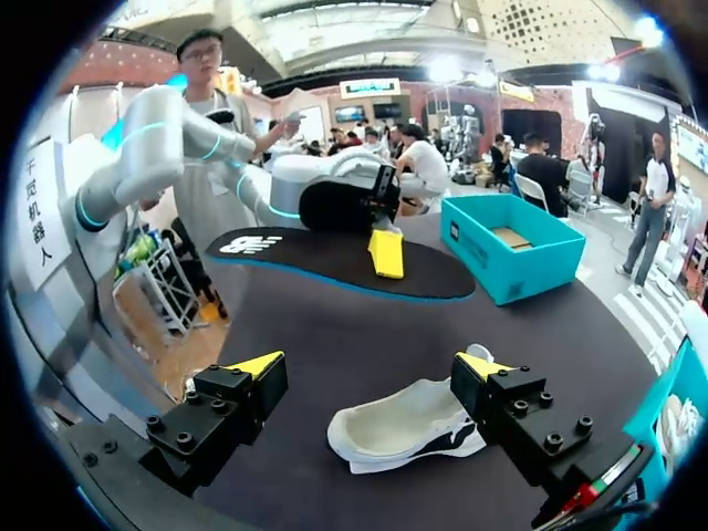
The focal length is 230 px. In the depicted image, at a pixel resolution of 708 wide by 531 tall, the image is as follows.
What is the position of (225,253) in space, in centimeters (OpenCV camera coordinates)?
(-12.8, -1.6, 17.7)

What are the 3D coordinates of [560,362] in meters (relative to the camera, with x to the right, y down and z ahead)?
(0.367, 0.174, 0.312)

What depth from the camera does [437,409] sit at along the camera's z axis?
242mm

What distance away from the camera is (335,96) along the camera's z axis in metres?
5.027

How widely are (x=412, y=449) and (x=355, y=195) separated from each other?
0.285m

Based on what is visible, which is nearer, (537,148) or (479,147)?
(537,148)

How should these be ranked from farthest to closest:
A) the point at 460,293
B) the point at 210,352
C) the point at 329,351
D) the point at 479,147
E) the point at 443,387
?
the point at 479,147 > the point at 210,352 > the point at 329,351 > the point at 443,387 > the point at 460,293

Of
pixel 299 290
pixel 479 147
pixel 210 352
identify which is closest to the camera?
pixel 299 290

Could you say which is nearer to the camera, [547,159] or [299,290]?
[299,290]

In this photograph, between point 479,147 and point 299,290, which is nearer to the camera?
point 299,290

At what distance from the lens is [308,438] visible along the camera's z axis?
0.283 metres

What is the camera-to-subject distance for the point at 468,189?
152.58 inches

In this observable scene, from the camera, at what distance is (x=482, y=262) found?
513 millimetres

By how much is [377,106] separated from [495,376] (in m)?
6.772

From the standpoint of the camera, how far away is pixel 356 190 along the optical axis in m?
0.241

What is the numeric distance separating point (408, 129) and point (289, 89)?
5500 mm

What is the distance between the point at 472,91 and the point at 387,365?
6.625 metres

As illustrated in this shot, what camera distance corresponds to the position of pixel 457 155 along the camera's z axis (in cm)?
398.8

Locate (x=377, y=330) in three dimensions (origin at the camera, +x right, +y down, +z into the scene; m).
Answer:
(0.016, 0.118, 0.465)

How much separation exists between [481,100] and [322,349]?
21.428 ft

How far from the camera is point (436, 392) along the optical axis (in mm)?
240

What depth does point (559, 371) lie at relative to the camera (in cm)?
29.8

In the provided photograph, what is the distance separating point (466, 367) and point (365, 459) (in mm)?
205
